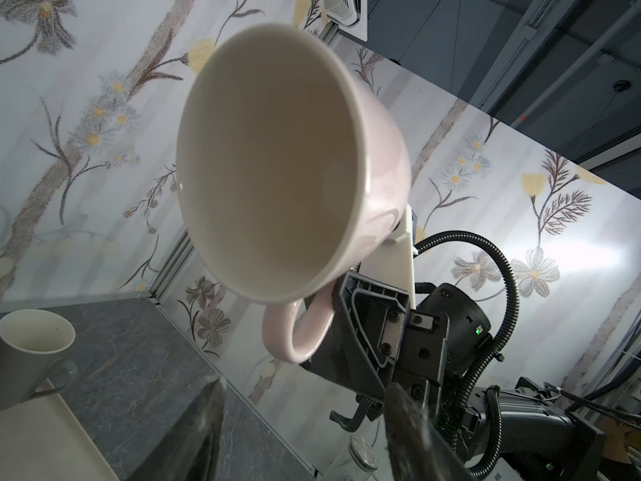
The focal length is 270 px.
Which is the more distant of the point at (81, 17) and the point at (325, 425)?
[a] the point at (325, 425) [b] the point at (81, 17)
a

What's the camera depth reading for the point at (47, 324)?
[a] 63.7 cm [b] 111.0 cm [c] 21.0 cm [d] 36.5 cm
d

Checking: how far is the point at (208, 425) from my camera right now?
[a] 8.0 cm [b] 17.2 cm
a

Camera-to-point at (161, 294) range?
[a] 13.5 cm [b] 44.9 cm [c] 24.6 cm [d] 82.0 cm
d

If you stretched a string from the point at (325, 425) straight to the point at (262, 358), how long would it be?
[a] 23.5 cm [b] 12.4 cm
a

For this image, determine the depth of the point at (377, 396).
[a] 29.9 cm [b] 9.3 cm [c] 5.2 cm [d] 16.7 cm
d

